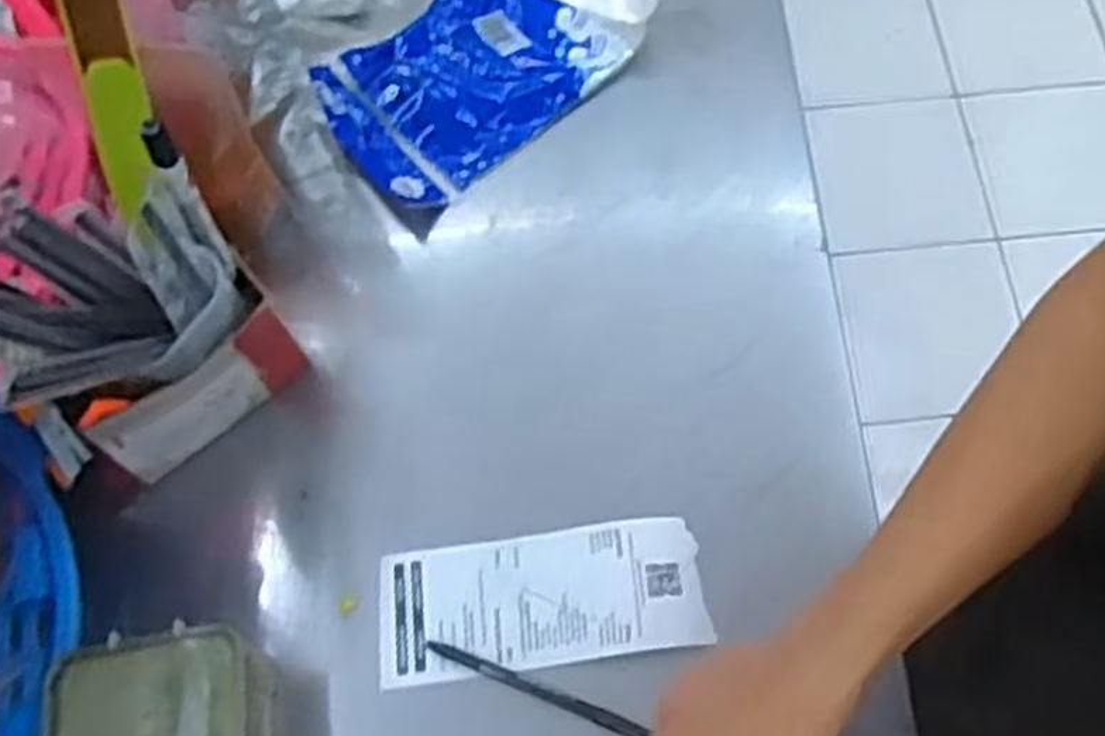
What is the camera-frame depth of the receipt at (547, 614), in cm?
63.7
